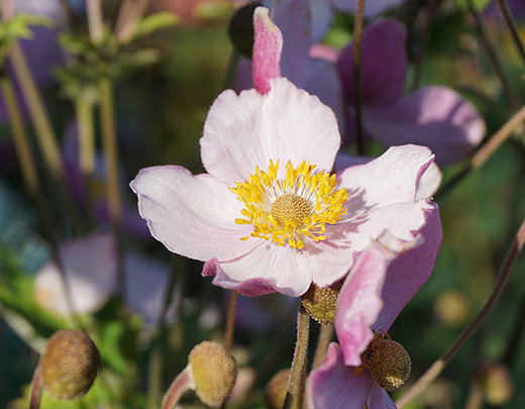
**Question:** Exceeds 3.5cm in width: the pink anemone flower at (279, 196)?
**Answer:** Yes.

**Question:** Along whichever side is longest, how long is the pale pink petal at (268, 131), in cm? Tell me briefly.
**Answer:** My estimate is 2.9cm.

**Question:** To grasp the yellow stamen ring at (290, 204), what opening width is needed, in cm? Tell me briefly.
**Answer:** Close to 2.3cm.

